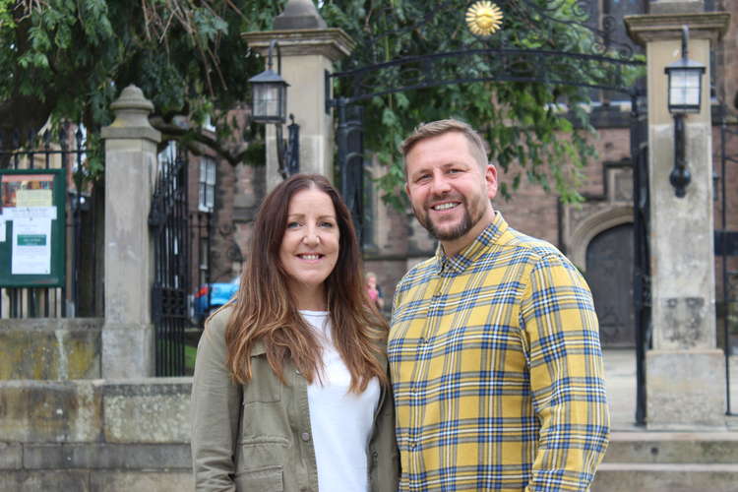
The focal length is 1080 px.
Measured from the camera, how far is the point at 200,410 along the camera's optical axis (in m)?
3.05

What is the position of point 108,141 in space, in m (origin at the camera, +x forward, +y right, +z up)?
(8.19, -1.97, 0.79)

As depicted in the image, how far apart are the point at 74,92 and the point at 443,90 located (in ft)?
12.4

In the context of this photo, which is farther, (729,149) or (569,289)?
(729,149)

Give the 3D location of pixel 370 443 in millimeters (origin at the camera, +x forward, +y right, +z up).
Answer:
(3160, 4, -577)

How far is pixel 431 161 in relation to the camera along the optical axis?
300 cm

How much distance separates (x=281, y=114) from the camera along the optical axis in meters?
8.52

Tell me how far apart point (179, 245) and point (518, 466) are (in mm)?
5941

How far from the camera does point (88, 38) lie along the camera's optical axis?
980 cm

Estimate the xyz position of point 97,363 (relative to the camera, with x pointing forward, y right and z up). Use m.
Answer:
(7.98, -2.00, -0.87)

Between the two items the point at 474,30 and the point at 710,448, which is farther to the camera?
the point at 474,30

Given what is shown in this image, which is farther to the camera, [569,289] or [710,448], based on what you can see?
[710,448]

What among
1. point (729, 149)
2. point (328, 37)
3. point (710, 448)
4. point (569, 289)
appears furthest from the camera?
point (729, 149)

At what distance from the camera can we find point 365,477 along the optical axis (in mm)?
3098

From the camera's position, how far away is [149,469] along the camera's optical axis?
23.4 ft

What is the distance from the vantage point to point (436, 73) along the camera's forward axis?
10.7 meters

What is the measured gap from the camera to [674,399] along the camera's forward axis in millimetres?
8078

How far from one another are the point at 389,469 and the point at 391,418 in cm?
15

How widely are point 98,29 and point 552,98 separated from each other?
524 cm

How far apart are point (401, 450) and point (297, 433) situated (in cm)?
30

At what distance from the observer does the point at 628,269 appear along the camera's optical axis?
2391cm

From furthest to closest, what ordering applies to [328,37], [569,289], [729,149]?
[729,149]
[328,37]
[569,289]

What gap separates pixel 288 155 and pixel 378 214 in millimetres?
18459
